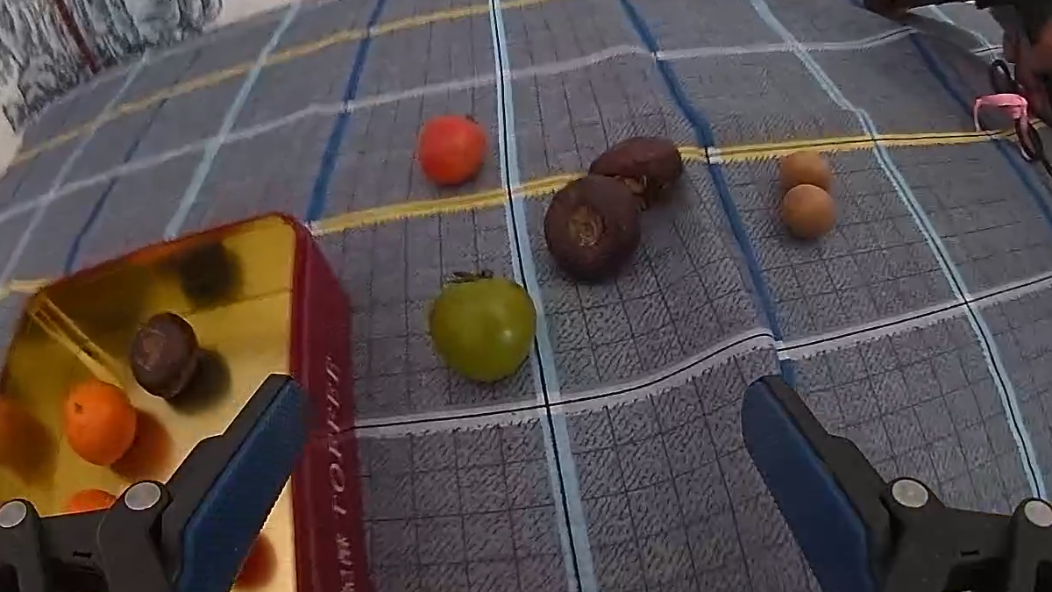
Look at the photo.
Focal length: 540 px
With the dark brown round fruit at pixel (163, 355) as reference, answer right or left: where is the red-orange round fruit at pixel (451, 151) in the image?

Right

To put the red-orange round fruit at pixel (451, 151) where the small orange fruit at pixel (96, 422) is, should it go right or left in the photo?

Left

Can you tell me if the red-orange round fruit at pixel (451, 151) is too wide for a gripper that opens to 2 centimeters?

Yes

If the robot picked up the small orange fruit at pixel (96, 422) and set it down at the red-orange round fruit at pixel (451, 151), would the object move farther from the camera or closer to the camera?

Farther

